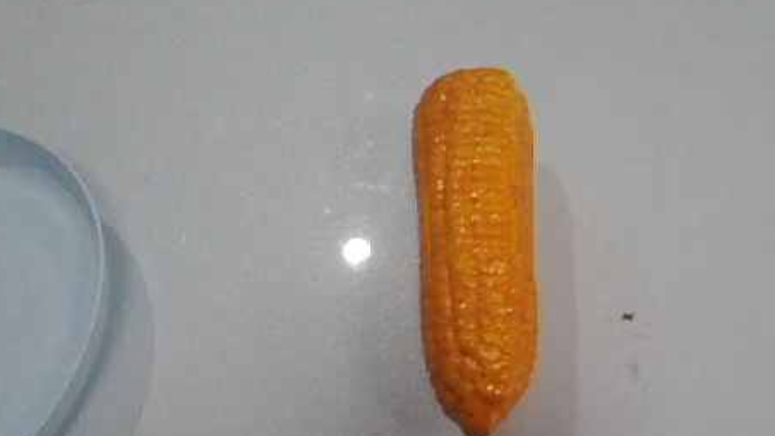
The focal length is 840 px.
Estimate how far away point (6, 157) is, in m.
0.369
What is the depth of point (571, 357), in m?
0.299
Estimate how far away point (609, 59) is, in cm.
35.7
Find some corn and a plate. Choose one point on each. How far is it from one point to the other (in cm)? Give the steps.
Corn: pixel (470, 124), depth ≈ 29.2 cm
Plate: pixel (14, 232), depth ≈ 35.4 cm
Gap across the image ≈ 19.2 cm
Depth gap = 35.4 - 29.2 = 6.2 cm
Distance = √(gap across the image² + depth gap²) = √(19.2² + 6.2²) = 20.2 cm
